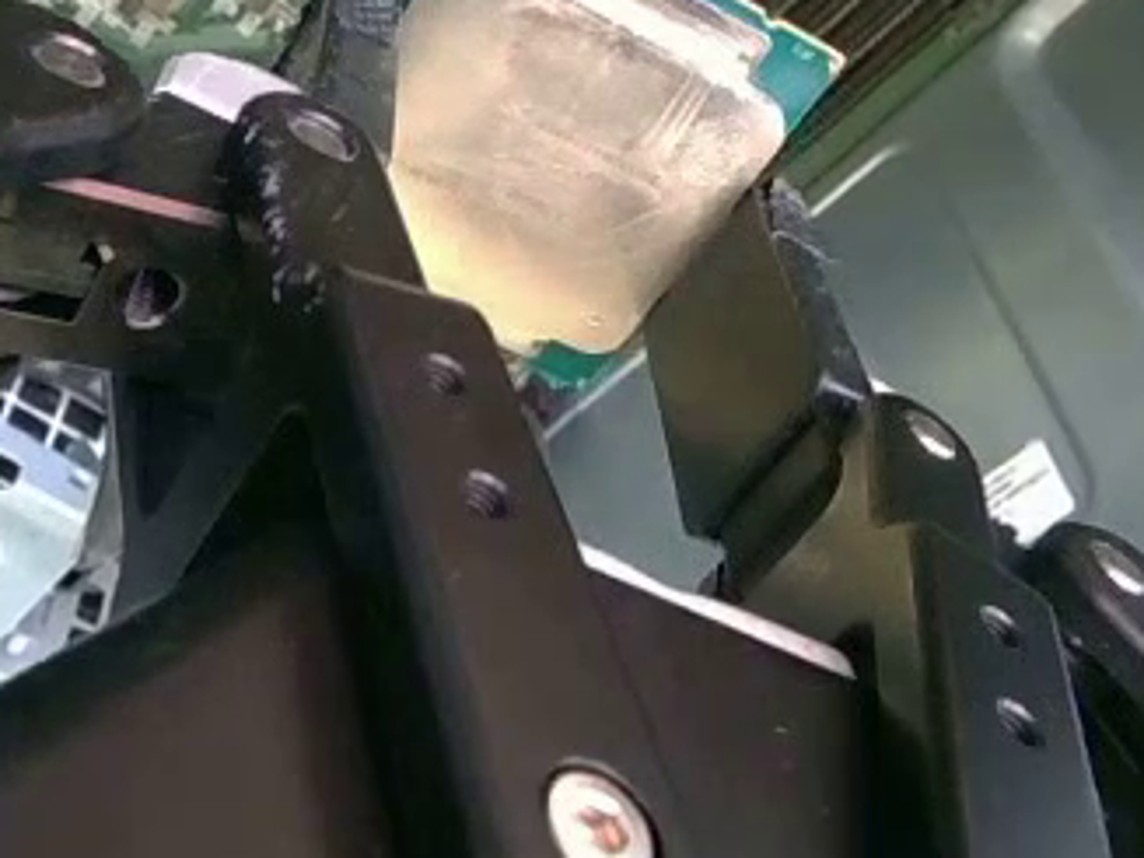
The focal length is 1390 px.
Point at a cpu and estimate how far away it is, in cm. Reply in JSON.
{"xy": [572, 145], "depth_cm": 14.5}
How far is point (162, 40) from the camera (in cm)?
30.1
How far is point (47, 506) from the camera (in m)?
0.267
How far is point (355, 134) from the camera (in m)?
0.118
